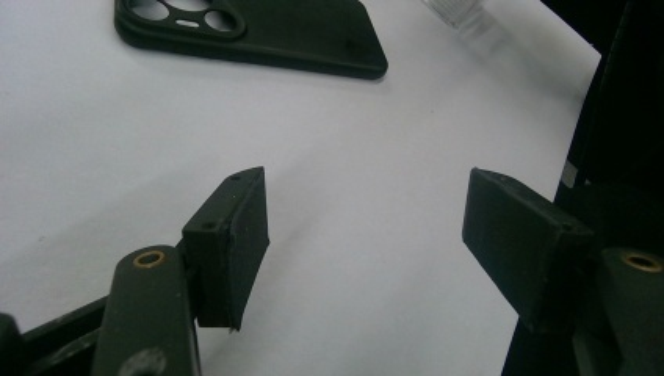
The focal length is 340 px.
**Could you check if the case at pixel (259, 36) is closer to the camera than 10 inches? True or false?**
true

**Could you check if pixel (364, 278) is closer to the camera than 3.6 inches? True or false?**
false

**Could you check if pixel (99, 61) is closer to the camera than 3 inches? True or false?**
false

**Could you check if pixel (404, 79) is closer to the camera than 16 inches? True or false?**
true

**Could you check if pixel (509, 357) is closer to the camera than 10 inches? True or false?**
true

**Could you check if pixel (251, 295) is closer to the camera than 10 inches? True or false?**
true

